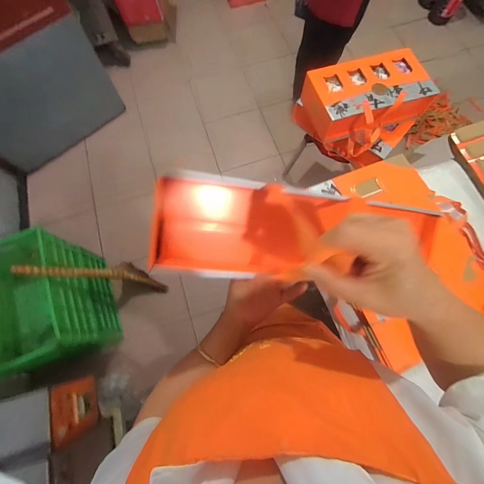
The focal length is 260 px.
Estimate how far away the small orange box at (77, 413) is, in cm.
75.4
